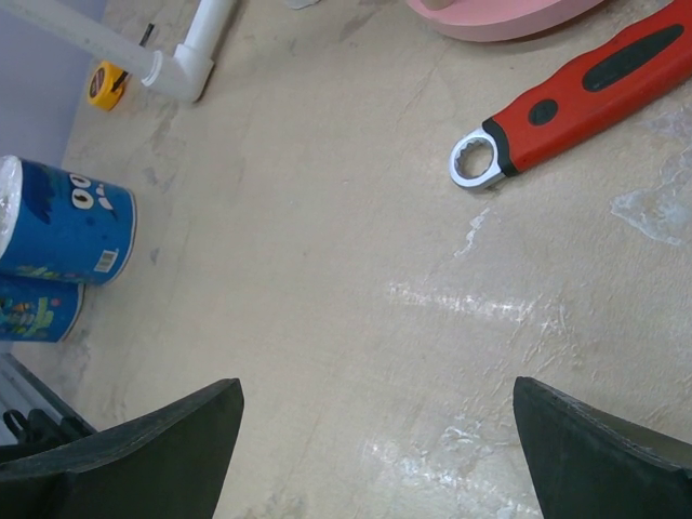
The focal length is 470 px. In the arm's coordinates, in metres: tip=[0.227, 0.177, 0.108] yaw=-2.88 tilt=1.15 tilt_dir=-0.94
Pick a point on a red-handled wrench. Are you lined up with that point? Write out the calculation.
Red-handled wrench: at (626, 72)
Spot straight below the gripper: (505, 386)
Gap right in the picture ≈ 0.074 m
Gap up in the picture ≈ 0.127 m
Picture right, in the arm's axes = (cos(yaw), sin(yaw)) = (cos(-2.88), sin(-2.88)) = (-0.966, -0.259)
Picture up, in the arm's axes = (-sin(yaw), cos(yaw)) = (0.259, -0.966)
Move = gap right × picture right + gap up × picture up = 0.074 × (-0.966, -0.259) + 0.127 × (0.259, -0.966) = (-0.039, -0.142) m
New position = tip + move = (0.227, 0.177) + (-0.039, -0.142) = (0.188, 0.035) m
Length of the move = √((-0.039)² + (-0.142)²) = 0.147 m
Lined up (within 0.02 m)? 0.147 ≥ 0.02, so no
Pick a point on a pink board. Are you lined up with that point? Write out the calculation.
Pink board: at (476, 21)
Spot straight below the gripper: (505, 386)
Gap right in the picture ≈ 0.015 m (measured in the arm's xy plane; from this camera angle, the point appears left of the landing spot)
Gap up in the picture ≈ 0.177 m
Picture right, in the arm's axes = (cos(yaw), sin(yaw)) = (cos(-2.88), sin(-2.88)) = (-0.966, -0.259)
Picture up, in the arm's axes = (-sin(yaw), cos(yaw)) = (0.259, -0.966)
Move = gap right × picture right + gap up × picture up = 0.015 × (-0.966, -0.259) + 0.177 × (0.259, -0.966) = (0.031, -0.175) m
New position = tip + move = (0.227, 0.177) + (0.031, -0.175) = (0.258, 0.002) m
Length of the move = √(0.031² + (-0.175)²) = 0.178 m
Lined up (within 0.02 m)? 0.178 ≥ 0.02, so no
